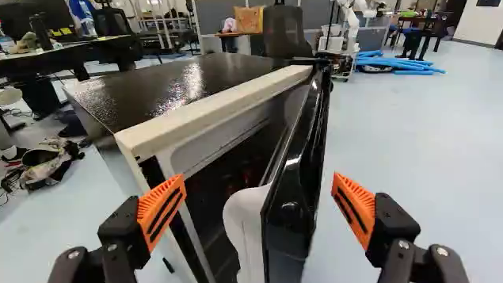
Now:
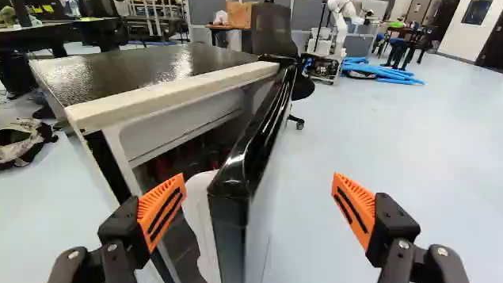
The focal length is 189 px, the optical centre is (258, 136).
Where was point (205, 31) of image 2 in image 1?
[215, 39]
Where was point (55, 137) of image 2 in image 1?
[82, 154]
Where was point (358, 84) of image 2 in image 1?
[374, 78]
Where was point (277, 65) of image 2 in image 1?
[310, 68]
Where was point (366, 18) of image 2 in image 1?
[378, 10]
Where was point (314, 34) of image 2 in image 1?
[324, 32]
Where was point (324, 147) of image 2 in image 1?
[347, 147]
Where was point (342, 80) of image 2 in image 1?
[357, 76]
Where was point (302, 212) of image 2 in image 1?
[333, 217]
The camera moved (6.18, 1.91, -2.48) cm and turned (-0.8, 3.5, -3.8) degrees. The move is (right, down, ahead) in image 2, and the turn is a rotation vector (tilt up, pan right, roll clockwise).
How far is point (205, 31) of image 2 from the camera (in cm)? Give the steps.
Same point in image 1: (215, 39)
Lens distortion: small
With the camera's turn undone = (215, 39) rotated by (0.8, -3.5, 3.8) degrees = (209, 31)
Parallax in x = 209 − 205 = 4 px, too small to triangulate
Estimated depth ≈ 314.4 cm
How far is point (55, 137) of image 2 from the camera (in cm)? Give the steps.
Same point in image 1: (82, 154)
Lens distortion: small
With the camera's turn undone = (82, 154) rotated by (0.8, -3.5, 3.8) degrees = (58, 140)
Parallax in x = 58 − 55 = 3 px, too small to triangulate
Estimated depth ≈ 150.5 cm
